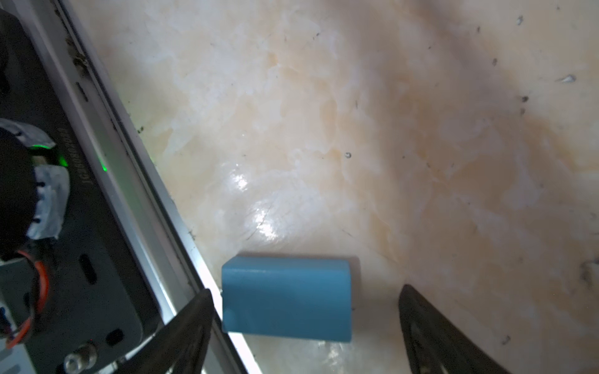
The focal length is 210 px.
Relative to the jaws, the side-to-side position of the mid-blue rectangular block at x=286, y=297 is 0.7 cm to the left.
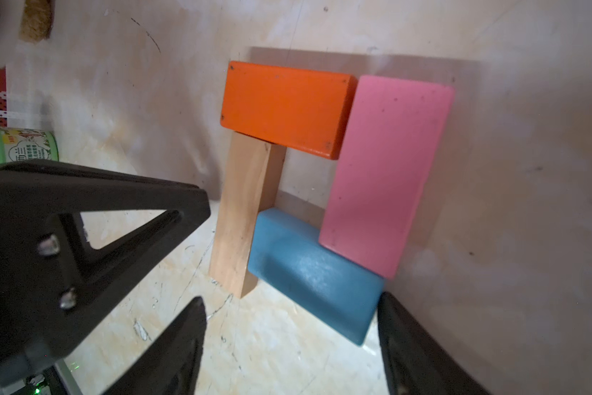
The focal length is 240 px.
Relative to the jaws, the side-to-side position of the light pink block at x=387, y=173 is 3.2 cm to the right.
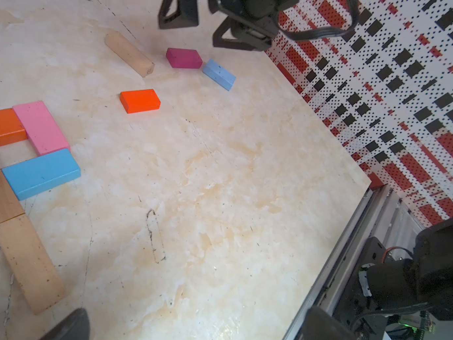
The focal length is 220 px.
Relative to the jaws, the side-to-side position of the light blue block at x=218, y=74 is 4.1 cm to the right.
